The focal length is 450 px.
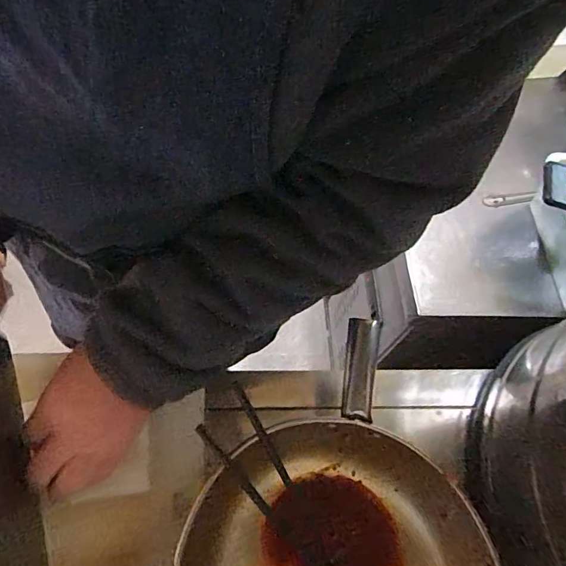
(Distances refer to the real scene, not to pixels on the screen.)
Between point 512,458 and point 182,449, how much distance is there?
0.932ft

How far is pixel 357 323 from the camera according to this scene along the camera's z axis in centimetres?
41.9

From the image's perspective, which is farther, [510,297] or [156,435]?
[510,297]

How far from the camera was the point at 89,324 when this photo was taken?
1.159 ft

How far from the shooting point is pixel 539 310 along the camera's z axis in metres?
0.67

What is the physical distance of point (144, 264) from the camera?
0.35 metres

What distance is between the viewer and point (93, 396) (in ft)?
1.16

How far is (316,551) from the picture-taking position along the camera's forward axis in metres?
0.42

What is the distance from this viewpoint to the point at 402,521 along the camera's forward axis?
16.71 inches

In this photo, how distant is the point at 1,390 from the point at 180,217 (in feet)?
0.75

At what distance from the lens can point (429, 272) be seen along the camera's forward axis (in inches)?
26.23

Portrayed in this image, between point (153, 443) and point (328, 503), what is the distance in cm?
17.3

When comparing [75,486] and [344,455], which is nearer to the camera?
[75,486]

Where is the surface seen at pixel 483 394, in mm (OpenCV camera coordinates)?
(208, 114, 501)

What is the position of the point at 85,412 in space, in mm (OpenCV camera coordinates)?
(-157, 100, 351)

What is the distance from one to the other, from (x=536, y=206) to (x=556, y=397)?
452 millimetres

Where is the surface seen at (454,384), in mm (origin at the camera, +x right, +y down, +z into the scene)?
(186, 109, 521)

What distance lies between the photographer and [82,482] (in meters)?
0.36

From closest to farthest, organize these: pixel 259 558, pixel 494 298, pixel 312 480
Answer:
pixel 259 558, pixel 312 480, pixel 494 298

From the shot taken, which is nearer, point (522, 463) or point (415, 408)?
point (522, 463)

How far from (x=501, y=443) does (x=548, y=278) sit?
368 millimetres

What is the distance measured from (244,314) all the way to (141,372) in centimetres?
9.6

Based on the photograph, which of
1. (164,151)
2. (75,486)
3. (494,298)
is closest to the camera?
(164,151)
